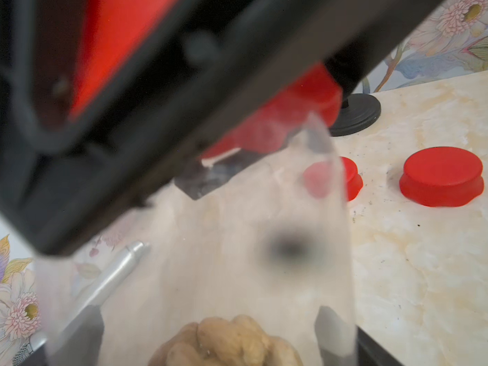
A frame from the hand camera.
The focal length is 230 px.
Question: Looking at this frame, how far are the fingertips from the red lid near (441, 180) (mm)?
Answer: 307 millimeters

